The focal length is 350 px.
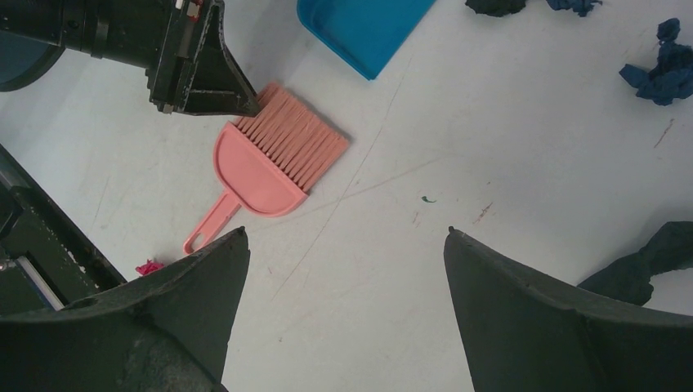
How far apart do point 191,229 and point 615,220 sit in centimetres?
37.9

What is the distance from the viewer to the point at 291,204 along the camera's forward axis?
339 mm

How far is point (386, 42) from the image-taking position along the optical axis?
0.334 meters

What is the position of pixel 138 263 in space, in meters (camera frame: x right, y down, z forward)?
(-0.230, 0.073, 0.381)

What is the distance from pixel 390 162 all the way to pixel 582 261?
6.64 inches

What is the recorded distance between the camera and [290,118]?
0.350m

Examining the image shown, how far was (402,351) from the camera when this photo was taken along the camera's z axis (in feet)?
0.947

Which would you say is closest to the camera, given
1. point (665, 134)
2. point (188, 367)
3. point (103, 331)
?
point (103, 331)

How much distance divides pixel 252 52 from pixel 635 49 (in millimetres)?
349

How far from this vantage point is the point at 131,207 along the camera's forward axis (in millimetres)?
396

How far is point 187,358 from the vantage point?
9.3cm

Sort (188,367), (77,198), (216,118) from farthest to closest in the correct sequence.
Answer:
(77,198) > (216,118) > (188,367)

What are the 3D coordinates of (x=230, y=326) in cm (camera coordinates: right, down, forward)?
(-4.3, 4.7, 12.7)

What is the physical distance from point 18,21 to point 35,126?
334 millimetres

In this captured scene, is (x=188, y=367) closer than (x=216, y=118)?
Yes

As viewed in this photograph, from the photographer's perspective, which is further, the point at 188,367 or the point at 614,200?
the point at 614,200

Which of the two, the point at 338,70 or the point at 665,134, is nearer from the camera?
the point at 665,134

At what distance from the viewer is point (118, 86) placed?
0.433 metres

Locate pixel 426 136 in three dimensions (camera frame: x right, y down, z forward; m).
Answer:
(0.068, -0.052, 0.311)

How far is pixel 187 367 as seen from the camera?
9.3 centimetres

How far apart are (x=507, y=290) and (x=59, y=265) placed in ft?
1.653

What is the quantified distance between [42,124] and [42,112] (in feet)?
0.059

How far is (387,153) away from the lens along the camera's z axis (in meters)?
0.319
